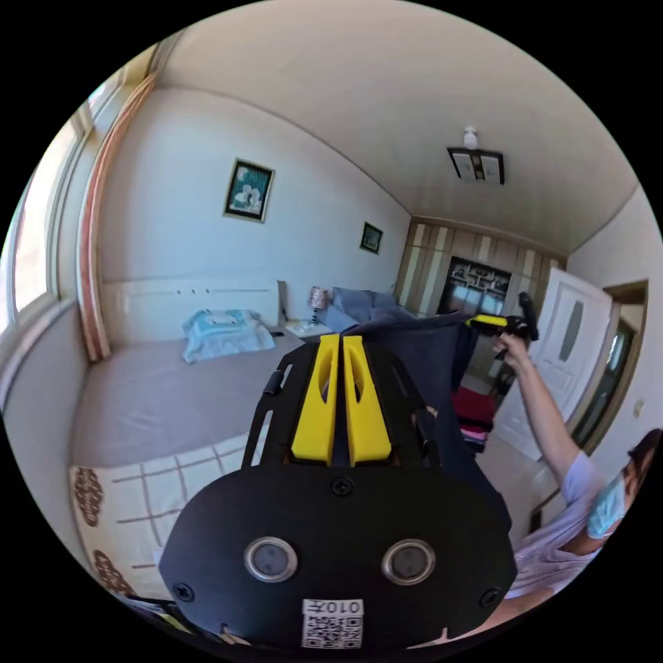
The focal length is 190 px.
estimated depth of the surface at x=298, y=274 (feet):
7.6
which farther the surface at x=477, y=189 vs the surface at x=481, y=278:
surface at x=481, y=278
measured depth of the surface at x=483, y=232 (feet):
9.0
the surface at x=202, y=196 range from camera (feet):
4.0
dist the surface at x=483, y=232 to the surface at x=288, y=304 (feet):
12.5
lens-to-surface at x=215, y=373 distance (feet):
3.9
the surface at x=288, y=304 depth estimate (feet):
7.8
